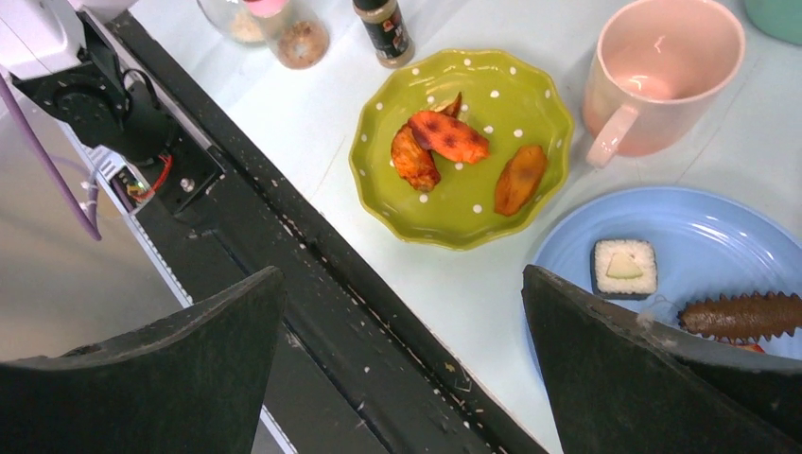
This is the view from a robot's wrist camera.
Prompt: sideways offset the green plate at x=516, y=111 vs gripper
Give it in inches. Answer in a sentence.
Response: Measured sideways from the fingers, the position of the green plate at x=516, y=111 is 4.0 in right.

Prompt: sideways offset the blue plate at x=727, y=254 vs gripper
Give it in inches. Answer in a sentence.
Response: Measured sideways from the fingers, the position of the blue plate at x=727, y=254 is 9.3 in right.

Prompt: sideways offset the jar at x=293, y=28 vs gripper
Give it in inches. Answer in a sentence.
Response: Measured sideways from the fingers, the position of the jar at x=293, y=28 is 4.4 in left.

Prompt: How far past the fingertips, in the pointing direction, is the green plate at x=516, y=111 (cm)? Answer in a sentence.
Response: Measured along the approach axis, the fingertips are short of the green plate at x=516, y=111 by 23.3 cm.

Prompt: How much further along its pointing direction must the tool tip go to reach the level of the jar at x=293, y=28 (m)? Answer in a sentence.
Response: The remaining forward travel before the fingers are even with the jar at x=293, y=28 is 0.334 m.

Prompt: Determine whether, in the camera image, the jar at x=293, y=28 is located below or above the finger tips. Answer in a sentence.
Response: The jar at x=293, y=28 appears above the finger tips in the camera image.

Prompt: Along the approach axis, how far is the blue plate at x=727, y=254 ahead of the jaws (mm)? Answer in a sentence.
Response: The along-axis distance from the fingertips to the blue plate at x=727, y=254 works out to 90 mm.

